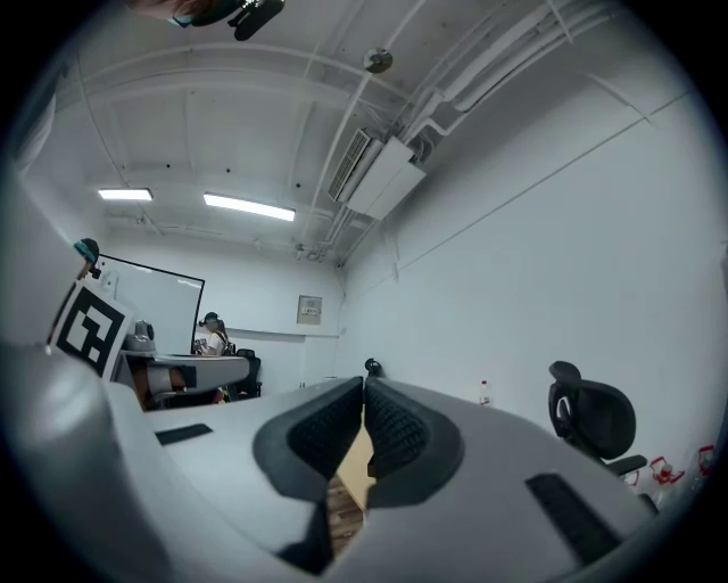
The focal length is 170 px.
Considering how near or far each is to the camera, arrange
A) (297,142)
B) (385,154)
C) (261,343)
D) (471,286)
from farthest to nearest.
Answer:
(261,343) > (297,142) > (385,154) > (471,286)

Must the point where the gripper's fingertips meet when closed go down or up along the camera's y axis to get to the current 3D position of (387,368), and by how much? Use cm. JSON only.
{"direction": "down", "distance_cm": 89.2}

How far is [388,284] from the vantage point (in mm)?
2306

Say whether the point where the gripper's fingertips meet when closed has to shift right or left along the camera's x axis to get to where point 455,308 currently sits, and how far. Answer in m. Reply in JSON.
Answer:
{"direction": "right", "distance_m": 0.759}

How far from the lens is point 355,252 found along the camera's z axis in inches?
133.75

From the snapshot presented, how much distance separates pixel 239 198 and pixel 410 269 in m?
2.31

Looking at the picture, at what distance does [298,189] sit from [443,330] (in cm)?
273.3

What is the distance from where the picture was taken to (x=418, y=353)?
1631mm

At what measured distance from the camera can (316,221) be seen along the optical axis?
9.287 feet

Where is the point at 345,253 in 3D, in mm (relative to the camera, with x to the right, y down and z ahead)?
(-451, -851, 3626)

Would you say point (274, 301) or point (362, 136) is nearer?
point (362, 136)

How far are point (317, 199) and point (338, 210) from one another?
1.225 ft

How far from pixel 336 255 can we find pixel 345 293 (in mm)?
853

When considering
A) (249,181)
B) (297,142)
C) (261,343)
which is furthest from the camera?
(261,343)

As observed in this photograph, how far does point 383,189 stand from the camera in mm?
1801

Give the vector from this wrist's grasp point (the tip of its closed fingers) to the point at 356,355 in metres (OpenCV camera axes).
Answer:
(-0.154, 1.019, 2.699)

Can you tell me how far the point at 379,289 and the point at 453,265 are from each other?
1.23m

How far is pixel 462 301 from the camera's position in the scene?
1.29 meters

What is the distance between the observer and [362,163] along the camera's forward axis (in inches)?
60.84

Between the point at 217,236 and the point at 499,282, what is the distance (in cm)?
439.6

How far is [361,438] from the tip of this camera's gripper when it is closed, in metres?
1.01

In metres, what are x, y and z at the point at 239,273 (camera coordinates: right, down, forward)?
(-2.457, -0.367, 2.875)

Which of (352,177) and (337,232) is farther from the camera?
(337,232)

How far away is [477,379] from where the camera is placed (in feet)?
3.43

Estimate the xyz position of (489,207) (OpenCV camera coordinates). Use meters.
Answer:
(1.001, -0.689, 1.128)

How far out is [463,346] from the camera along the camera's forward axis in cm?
121.4

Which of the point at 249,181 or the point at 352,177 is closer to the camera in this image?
the point at 352,177
